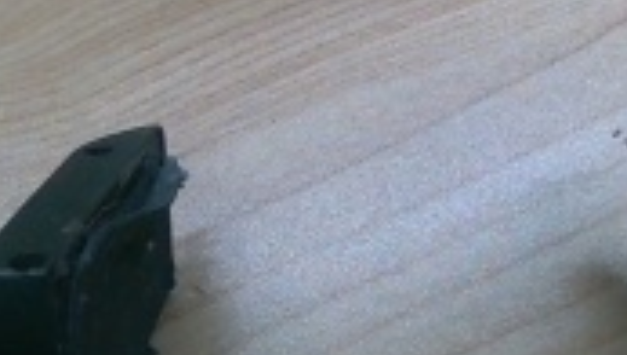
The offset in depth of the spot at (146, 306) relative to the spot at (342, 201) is -3.0 cm.
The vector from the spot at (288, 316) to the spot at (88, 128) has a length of 4.3 cm.
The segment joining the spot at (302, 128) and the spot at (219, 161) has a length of 1.4 cm.
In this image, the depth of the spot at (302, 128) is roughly 12.0 cm.
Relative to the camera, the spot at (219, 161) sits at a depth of 11.8 cm.
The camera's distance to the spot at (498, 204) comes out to 11.4 cm.
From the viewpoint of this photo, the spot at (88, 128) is 12.1 cm away.
